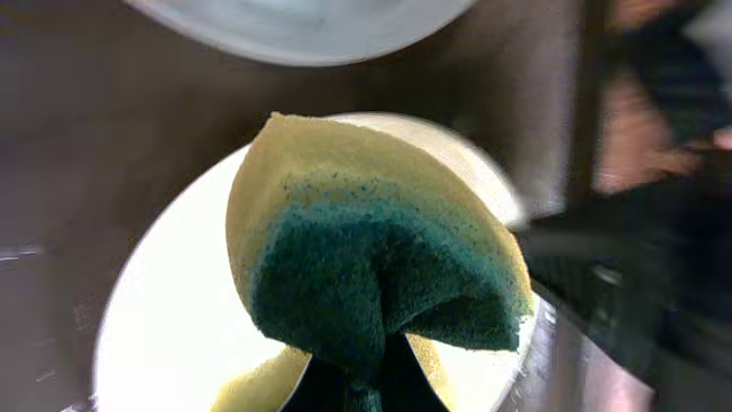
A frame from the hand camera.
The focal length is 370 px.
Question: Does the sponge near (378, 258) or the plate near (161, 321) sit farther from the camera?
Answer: The plate.

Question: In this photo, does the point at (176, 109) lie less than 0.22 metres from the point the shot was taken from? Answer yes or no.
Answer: Yes.

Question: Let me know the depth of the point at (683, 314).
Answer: About 0.110 metres.

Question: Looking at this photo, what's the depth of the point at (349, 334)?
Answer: About 0.085 metres.

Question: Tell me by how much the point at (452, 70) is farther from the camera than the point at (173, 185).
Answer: About 0.035 metres.

